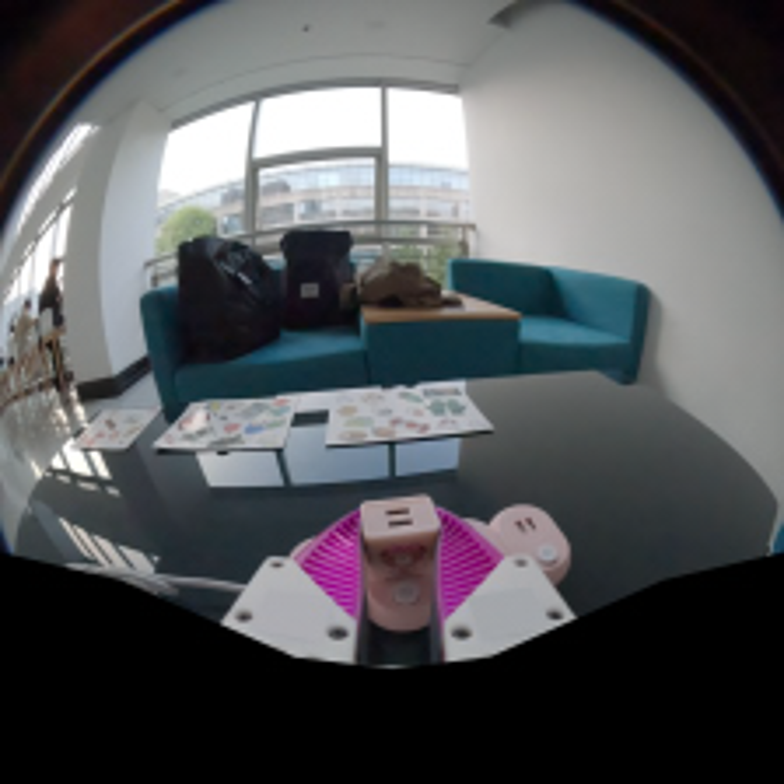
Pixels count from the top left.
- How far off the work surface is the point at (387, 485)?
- 0.0 centimetres
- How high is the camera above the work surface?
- 20.2 centimetres
